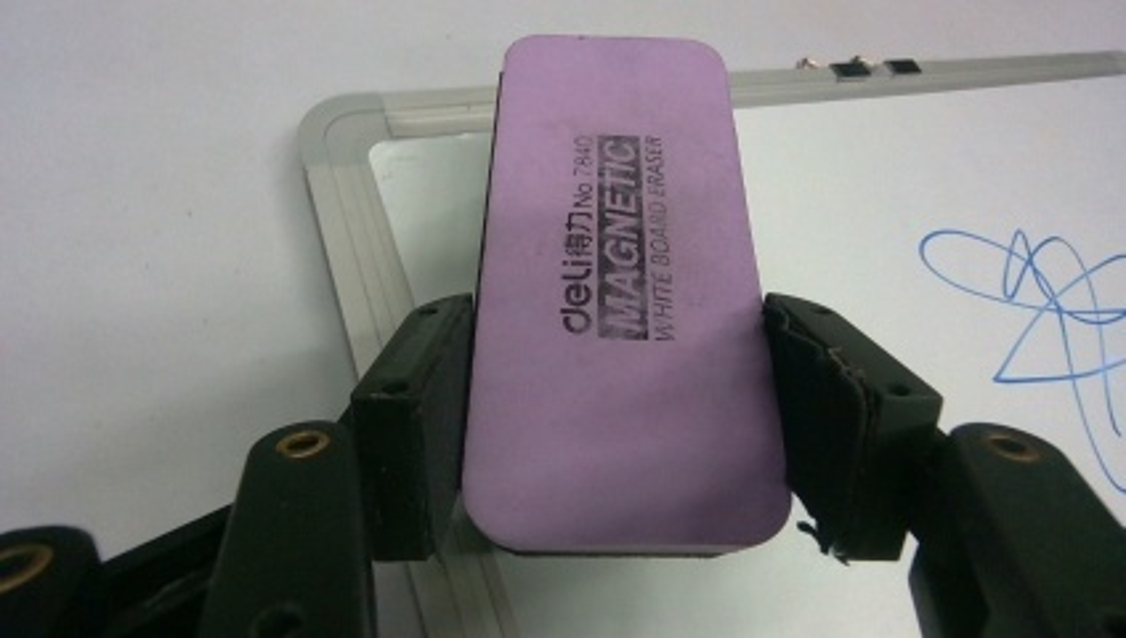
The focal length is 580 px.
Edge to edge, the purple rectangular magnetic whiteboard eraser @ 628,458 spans 4.7 cm.
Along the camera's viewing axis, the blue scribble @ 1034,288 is 21.1 cm out.
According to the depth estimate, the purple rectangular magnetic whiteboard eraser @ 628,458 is 8.5 cm from the camera.
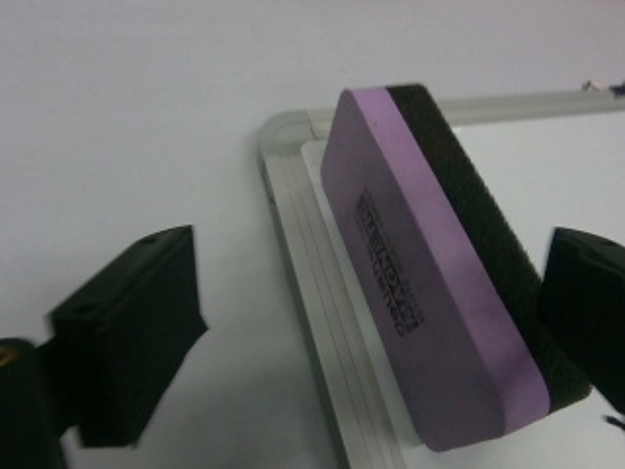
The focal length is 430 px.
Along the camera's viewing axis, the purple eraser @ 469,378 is 10.3 cm out.
